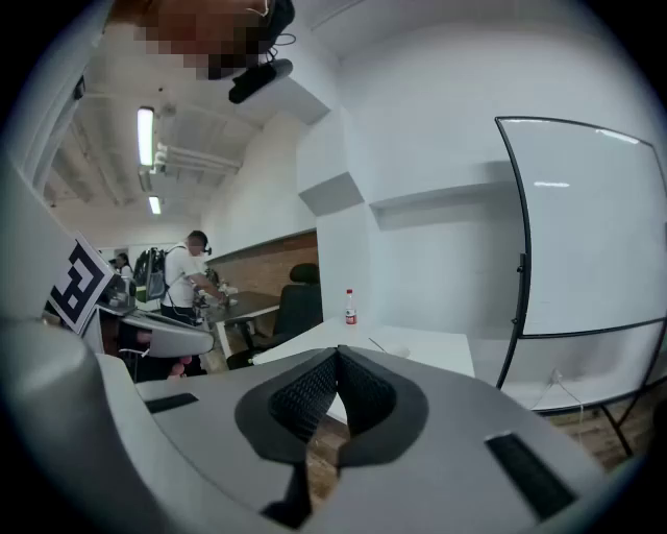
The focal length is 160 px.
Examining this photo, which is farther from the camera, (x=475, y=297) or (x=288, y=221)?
(x=288, y=221)

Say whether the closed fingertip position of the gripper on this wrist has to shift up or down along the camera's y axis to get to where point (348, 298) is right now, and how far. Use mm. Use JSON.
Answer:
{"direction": "down", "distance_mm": 109}

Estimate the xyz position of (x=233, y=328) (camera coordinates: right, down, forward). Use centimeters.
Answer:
(-207.5, 120.9, 280.0)

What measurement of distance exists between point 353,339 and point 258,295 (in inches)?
69.29

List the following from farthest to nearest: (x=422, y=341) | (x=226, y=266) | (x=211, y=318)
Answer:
(x=226, y=266) → (x=211, y=318) → (x=422, y=341)

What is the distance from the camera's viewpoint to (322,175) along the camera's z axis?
2.809 feet

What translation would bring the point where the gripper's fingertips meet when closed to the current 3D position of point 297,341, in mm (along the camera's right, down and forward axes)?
(-183, 308, 628)

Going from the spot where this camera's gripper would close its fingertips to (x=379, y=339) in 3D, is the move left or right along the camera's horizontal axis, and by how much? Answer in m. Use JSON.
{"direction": "right", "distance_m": 0.215}

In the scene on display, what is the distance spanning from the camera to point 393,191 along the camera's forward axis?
2.628 ft

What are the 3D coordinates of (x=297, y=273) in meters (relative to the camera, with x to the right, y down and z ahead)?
(-0.359, 0.047, 1.462)

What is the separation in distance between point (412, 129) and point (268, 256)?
192.4 centimetres

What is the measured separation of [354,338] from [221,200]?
383.9 centimetres

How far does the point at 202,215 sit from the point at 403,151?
5.948 m

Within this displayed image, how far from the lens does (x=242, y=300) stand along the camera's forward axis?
178.5 centimetres

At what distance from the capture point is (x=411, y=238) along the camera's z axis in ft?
2.963

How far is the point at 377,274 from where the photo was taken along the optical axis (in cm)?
96.1

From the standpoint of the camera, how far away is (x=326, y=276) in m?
1.105

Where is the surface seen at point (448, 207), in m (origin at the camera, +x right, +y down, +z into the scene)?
(0.637, -0.349, 0.751)

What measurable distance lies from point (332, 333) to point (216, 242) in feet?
12.413

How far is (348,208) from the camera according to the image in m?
0.955

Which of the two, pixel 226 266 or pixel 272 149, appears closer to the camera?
pixel 272 149

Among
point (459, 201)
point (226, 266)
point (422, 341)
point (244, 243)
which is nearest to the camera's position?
point (422, 341)

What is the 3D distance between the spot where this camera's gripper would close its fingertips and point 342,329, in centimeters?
80.5

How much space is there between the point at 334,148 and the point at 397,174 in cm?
39.6

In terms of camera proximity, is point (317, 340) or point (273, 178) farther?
point (273, 178)

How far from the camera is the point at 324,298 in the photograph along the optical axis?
3.716 ft

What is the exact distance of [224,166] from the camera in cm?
217.1
